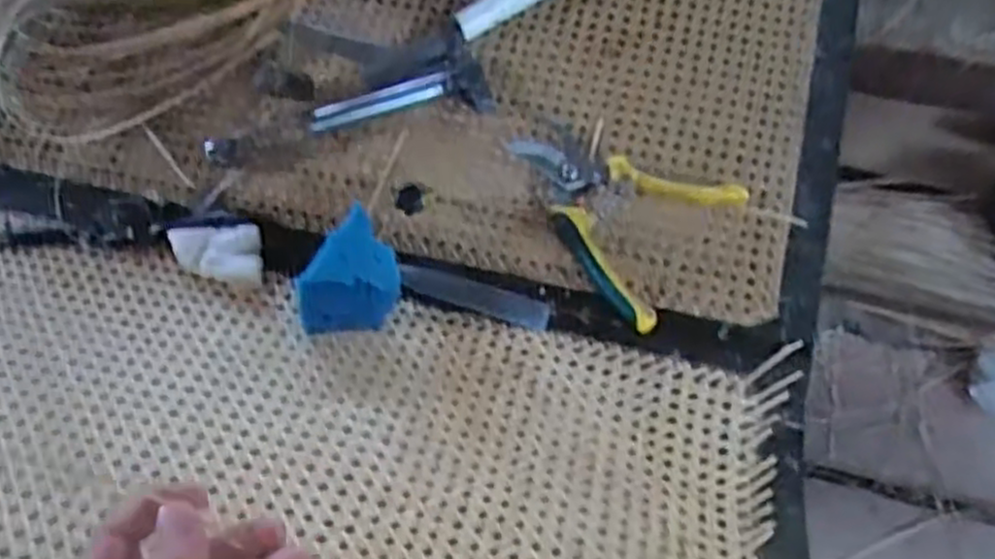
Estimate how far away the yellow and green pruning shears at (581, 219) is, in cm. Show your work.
Opposite edges: (507, 146), (749, 197)
Physical size across the line of sight ≈ 19.6 cm
Apparent size = sqrt((749 - 507)^2 + (197 - 146)^2) = 247 px
Focal length ≈ 770 px
Distance from the camera = focal length * physical size / apparent size = 770 * 19.6 / 247 = 61.1 cm
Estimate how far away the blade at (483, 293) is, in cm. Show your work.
Opposite edges: (399, 272), (549, 319)
Physical size across the line of sight ≈ 12.3 cm
Apparent size = sqrt((549 - 399)^2 + (319 - 272)^2) = 157 px
Distance from the camera = focal length * physical size / apparent size = 770 * 12.3 / 157 = 60.3 cm
